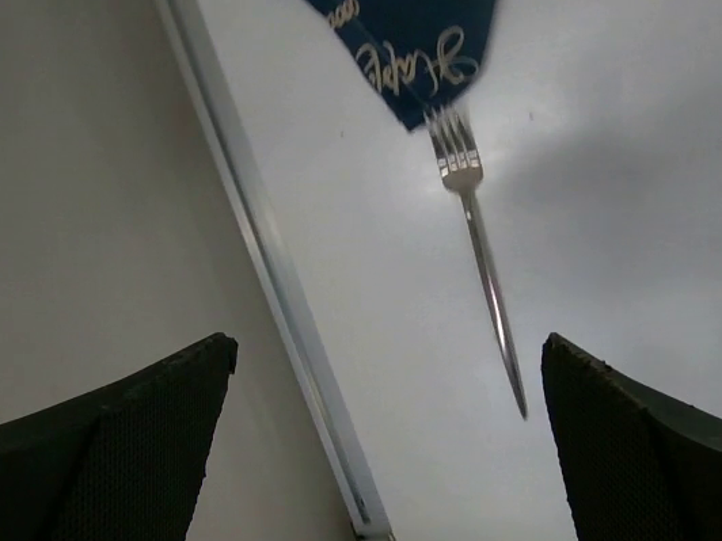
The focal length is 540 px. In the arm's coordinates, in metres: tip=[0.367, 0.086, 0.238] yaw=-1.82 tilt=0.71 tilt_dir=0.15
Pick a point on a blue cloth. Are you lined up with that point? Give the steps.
Blue cloth: at (409, 12)
Spot straight below the gripper: (503, 234)
Error right in the picture: about -0.058 m
Error up in the picture: about 0.134 m
Picture right, in the arm's axes = (cos(yaw), sin(yaw)) = (cos(-1.82), sin(-1.82)) = (-0.247, -0.969)
Picture up, in the arm's axes = (-sin(yaw), cos(yaw)) = (0.969, -0.247)
Move = error right * picture right + error up * picture up = -0.058 * (-0.247, -0.969) + 0.134 * (0.969, -0.247) = (0.144, 0.023) m
Target = tip + move = (0.367, 0.086) + (0.144, 0.023) = (0.511, 0.109) m
Distance to move = sqrt(0.144^2 + 0.023^2) = 0.146 m
Lined up (within 0.02 m)? 0.146 >= 0.02, so no
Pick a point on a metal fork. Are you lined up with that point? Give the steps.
Metal fork: at (460, 166)
Spot straight below the gripper: (503, 234)
Error right in the picture: about -0.029 m
Error up in the picture: about 0.044 m
Picture right, in the arm's axes = (cos(yaw), sin(yaw)) = (cos(-1.82), sin(-1.82)) = (-0.247, -0.969)
Picture up, in the arm's axes = (-sin(yaw), cos(yaw)) = (0.969, -0.247)
Move = error right * picture right + error up * picture up = -0.029 * (-0.247, -0.969) + 0.044 * (0.969, -0.247) = (0.050, 0.017) m
Target = tip + move = (0.367, 0.086) + (0.050, 0.017) = (0.417, 0.103) m
Distance to move = sqrt(0.050^2 + 0.017^2) = 0.053 m
Lined up (within 0.02 m)? 0.053 >= 0.02, so no
